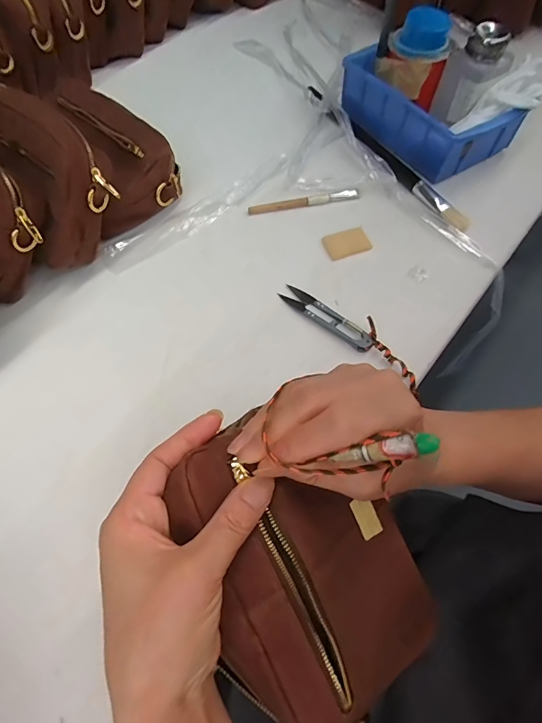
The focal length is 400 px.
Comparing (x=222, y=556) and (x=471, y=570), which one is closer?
(x=222, y=556)

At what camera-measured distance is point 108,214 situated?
0.42 m

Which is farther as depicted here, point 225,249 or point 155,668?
point 225,249

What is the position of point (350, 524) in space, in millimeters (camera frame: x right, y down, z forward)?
(51, 103, 255)

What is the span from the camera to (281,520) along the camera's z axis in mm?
225

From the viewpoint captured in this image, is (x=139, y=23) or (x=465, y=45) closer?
(x=465, y=45)

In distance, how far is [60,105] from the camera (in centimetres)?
46.8

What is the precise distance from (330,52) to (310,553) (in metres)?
0.71

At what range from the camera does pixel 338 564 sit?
0.24m

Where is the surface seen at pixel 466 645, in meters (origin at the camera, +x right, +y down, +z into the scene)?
(0.121, 0.176, 0.248)

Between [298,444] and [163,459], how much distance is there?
0.09m

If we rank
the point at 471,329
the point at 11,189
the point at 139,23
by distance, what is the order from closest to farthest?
the point at 11,189 → the point at 471,329 → the point at 139,23

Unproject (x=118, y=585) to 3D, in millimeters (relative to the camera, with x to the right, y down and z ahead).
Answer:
(-71, 104, 188)

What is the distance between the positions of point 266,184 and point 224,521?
15.29 inches

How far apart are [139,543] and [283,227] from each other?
1.130 feet

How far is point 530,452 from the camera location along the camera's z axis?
290 mm

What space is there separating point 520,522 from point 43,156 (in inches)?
19.36

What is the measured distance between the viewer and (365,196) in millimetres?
460

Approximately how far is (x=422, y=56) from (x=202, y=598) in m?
0.58

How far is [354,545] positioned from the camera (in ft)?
0.82

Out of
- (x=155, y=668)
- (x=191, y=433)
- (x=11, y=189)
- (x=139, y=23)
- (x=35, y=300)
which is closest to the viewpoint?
(x=155, y=668)

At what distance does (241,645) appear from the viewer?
21.7cm

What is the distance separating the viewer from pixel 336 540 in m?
0.24
